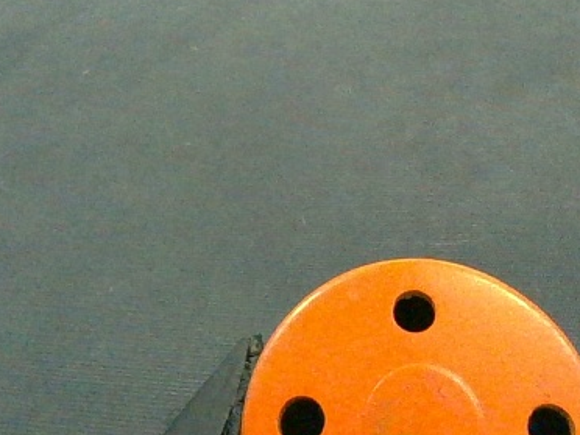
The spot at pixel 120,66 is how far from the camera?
59.1 cm
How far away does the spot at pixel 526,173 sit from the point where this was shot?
37.0 cm
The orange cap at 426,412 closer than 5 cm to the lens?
No
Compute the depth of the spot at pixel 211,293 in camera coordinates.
36.1 cm
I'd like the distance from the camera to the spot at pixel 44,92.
58.5 cm
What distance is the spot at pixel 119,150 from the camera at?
48.8 cm
